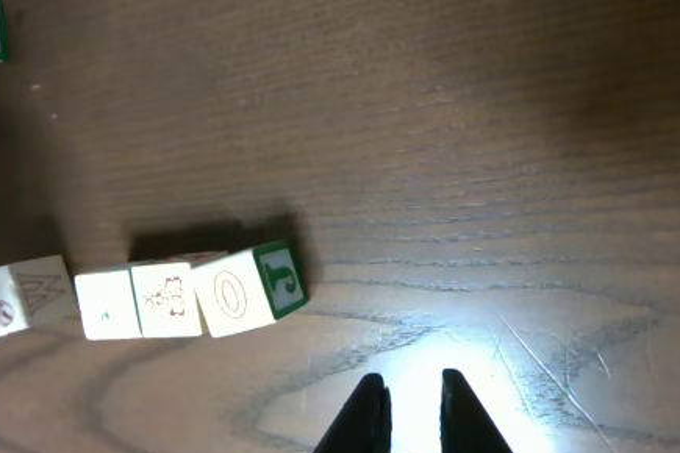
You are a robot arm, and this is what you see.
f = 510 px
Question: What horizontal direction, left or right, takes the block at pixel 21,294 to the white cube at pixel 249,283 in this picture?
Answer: Right

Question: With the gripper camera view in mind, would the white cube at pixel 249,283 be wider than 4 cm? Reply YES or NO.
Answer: NO

